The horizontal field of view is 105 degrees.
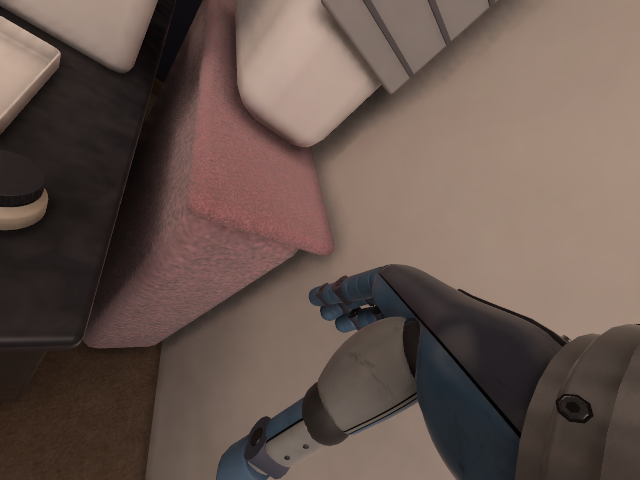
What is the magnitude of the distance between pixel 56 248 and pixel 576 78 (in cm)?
66.3

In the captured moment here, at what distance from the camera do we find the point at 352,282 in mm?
138

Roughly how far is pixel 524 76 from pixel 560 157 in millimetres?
137

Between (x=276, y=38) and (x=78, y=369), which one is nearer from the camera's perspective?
(x=276, y=38)

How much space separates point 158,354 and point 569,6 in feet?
4.65

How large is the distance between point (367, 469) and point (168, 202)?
54.5 cm

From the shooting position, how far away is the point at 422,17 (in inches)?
13.81

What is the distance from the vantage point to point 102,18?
40.7 centimetres

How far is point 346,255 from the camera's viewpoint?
1.560 ft

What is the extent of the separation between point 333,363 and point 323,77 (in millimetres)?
458

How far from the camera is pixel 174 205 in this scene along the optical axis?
1.418 feet

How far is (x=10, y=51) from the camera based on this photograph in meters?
0.36

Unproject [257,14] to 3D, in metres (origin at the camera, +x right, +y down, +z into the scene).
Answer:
(-0.114, -0.412, 0.451)

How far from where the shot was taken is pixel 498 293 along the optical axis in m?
0.30

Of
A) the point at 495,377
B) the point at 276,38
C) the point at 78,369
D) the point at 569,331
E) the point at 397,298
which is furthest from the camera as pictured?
the point at 78,369

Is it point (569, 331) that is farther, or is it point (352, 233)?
point (352, 233)

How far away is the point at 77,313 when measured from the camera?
285 millimetres

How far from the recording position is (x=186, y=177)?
425 millimetres

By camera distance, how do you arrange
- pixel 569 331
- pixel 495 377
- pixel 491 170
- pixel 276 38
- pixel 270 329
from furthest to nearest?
pixel 270 329 → pixel 276 38 → pixel 491 170 → pixel 569 331 → pixel 495 377

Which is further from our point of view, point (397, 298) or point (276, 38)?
point (276, 38)

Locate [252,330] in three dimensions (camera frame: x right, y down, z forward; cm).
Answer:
(-17.0, 22.7, 62.1)

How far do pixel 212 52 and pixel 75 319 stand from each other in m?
0.53

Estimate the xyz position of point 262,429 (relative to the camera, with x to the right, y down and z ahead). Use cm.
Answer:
(-2.1, 7.1, 9.2)
